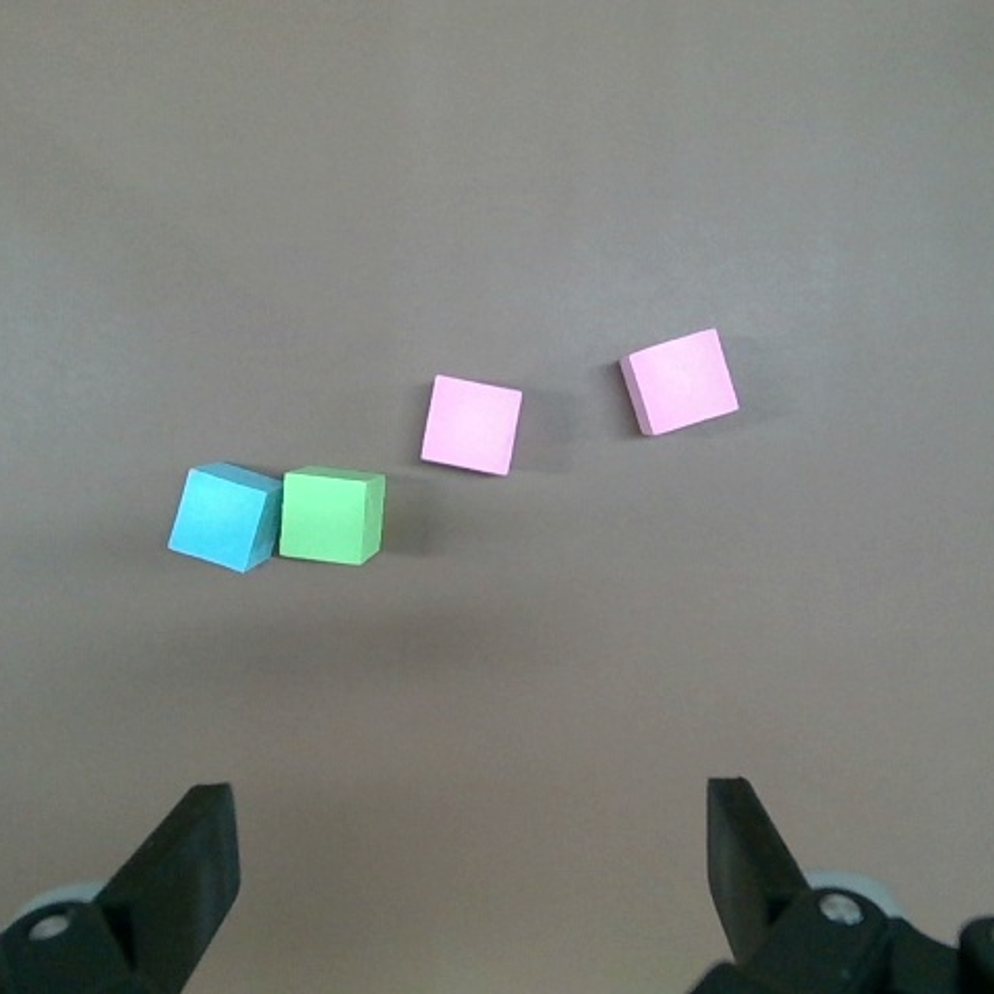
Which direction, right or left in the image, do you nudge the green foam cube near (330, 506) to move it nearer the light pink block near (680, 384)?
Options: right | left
right
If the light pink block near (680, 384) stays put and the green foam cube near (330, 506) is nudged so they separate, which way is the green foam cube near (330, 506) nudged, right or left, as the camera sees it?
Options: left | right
left
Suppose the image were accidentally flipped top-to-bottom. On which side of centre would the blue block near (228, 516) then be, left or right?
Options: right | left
left
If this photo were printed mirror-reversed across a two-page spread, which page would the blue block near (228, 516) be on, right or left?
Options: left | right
right
